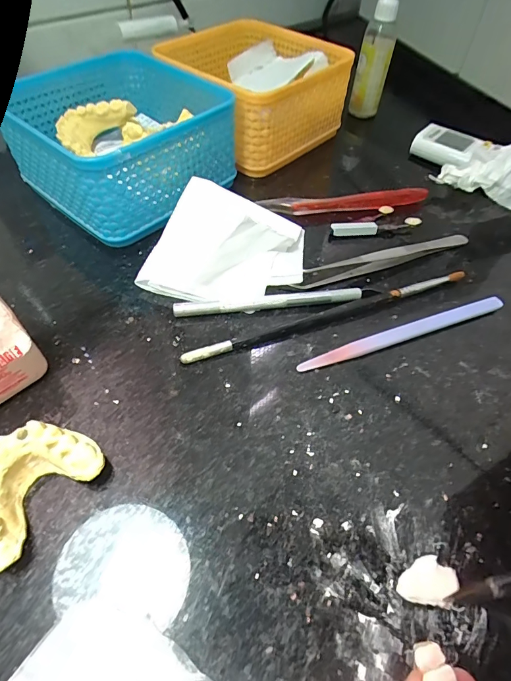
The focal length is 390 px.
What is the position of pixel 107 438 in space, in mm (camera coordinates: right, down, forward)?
(-71, 47, 187)

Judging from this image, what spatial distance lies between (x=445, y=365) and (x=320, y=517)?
113 mm

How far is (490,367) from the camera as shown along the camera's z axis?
0.718 ft

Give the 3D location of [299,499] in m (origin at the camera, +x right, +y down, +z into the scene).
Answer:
(0.020, 0.071, 0.174)

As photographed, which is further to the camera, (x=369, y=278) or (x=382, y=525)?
(x=369, y=278)

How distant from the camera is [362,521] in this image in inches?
6.66

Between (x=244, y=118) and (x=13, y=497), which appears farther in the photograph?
(x=244, y=118)

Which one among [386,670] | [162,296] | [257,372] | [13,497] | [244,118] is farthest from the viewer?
[244,118]

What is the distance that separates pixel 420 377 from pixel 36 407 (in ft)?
0.664

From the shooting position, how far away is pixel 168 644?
5.58 inches

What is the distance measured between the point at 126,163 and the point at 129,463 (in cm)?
17.1

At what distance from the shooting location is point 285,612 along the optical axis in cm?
14.9

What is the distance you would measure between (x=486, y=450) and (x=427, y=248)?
14.2 cm

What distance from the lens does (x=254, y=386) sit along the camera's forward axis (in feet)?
0.679

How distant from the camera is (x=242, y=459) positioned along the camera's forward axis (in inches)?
7.23

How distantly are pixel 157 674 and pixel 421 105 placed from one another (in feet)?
2.087

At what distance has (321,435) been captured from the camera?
0.629ft

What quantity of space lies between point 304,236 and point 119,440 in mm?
181

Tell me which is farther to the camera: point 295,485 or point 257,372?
point 257,372

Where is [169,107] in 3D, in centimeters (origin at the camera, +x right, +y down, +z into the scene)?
(-7.2, -19.6, 32.5)

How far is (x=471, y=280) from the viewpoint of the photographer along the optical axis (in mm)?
260

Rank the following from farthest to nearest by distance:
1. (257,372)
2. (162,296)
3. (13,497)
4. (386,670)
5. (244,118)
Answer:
(244,118) → (162,296) → (257,372) → (13,497) → (386,670)

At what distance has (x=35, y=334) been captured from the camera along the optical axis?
0.220 meters
